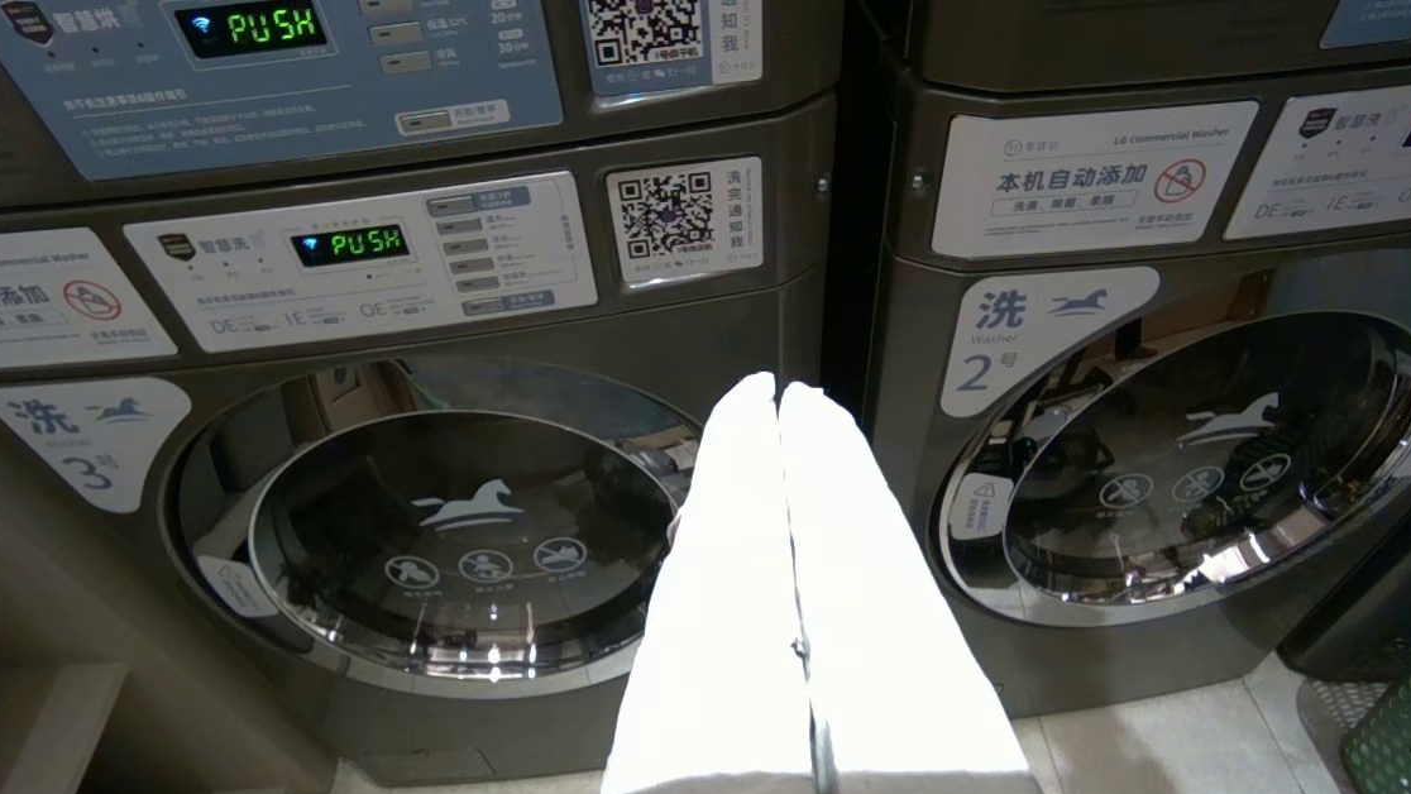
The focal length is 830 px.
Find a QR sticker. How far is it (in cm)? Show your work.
Pixel: (658, 36)
Edges: (589, 33), (703, 33)
Apparent size = 703 - 589 = 114 px
Physical size ≈ 6.3 cm
Distance from the camera = focal length · physical size / apparent size = 830 · 6.3 / 114 = 45.9 cm
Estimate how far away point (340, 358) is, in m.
0.595
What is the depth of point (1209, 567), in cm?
96.7
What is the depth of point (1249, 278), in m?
0.635
